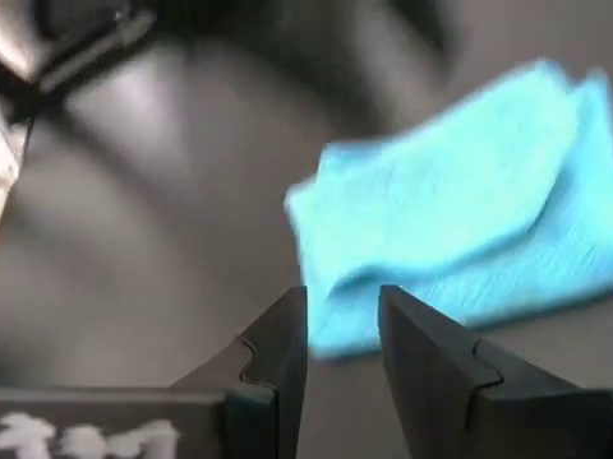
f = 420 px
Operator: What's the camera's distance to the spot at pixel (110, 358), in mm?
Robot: 273 mm
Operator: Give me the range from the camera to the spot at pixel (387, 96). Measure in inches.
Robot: 10.8 in
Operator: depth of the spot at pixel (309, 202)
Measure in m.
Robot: 0.258 m
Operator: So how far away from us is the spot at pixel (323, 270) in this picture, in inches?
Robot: 9.0 in
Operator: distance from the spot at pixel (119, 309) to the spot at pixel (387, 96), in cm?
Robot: 23.8 cm
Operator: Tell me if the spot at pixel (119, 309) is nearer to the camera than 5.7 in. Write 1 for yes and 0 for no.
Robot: 0
